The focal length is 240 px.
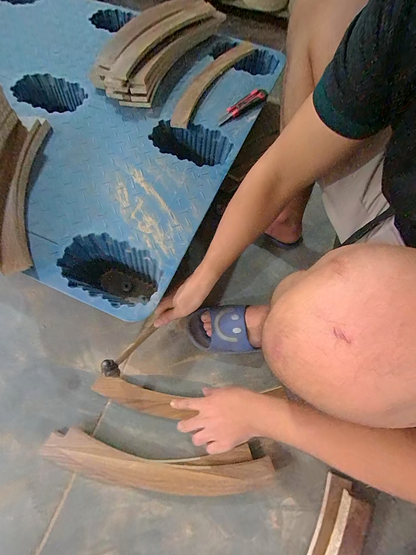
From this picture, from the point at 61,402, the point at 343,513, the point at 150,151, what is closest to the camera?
the point at 343,513

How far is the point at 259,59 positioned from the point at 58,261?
2.924 ft

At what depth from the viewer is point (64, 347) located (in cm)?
60.6

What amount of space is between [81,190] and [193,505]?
2.450 feet

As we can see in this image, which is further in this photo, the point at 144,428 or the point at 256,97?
the point at 256,97

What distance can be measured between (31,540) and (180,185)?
0.81m

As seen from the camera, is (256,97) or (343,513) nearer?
(343,513)

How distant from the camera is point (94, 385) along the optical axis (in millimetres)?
561

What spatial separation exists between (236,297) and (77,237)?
1.381 ft

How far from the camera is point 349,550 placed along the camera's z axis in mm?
455

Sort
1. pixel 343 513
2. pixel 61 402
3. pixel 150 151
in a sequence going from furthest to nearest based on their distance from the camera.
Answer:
pixel 150 151 > pixel 61 402 > pixel 343 513

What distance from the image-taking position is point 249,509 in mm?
498

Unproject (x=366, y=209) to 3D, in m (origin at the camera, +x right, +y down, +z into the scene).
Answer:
(0.279, -0.120, 0.426)

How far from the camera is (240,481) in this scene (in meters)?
0.48

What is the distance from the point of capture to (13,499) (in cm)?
49.4

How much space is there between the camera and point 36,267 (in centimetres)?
51.5

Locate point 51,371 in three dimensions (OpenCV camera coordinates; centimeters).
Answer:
(-37.8, 22.6, 58.2)

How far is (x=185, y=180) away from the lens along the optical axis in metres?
0.62

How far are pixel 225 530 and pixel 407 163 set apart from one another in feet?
2.32

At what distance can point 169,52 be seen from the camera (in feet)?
2.35

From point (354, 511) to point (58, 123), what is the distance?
1137 mm

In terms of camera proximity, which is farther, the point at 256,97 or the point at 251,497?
the point at 256,97

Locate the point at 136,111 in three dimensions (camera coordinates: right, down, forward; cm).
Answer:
(-20.7, -48.1, 70.0)
